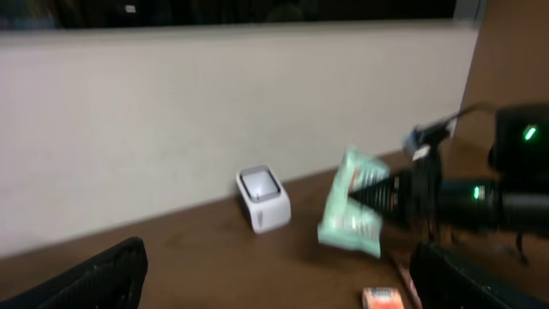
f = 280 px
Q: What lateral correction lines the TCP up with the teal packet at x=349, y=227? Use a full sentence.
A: Centering the tool tip on the teal packet at x=349, y=227 calls for a sideways translation of 92 millimeters to the right.
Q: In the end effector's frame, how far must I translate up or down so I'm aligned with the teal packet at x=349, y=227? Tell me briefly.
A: You'd move 162 millimeters down.
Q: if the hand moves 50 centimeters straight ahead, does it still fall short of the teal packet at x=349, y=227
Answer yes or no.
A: no
